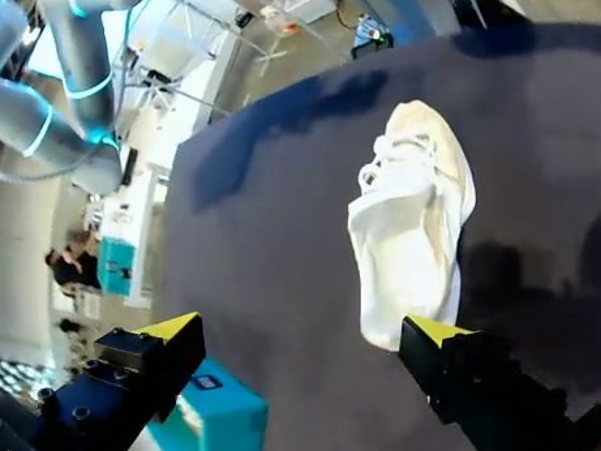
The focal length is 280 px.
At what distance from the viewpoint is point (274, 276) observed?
478mm

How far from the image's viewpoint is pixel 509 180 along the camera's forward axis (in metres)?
0.249

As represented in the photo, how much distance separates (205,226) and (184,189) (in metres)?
0.230

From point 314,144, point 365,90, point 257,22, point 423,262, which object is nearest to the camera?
point 423,262

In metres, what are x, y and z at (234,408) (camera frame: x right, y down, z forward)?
(-0.116, 0.321, 0.395)

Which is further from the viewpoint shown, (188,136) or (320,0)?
(188,136)

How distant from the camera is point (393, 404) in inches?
11.52

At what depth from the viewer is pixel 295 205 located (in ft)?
1.554

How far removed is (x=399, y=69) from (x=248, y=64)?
248.4cm

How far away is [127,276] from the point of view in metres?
1.282

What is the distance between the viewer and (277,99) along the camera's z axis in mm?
571

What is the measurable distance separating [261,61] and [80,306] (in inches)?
249.65

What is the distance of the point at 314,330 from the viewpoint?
40.1cm

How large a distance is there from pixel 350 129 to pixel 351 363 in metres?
0.354

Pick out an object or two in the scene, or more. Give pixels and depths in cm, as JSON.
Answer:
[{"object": "sneaker", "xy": [411, 226], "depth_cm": 21.3}]

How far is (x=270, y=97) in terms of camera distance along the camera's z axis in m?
0.592

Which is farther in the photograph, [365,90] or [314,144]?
[314,144]

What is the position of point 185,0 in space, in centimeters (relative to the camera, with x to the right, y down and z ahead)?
(-134.6, -257.2, 218.1)
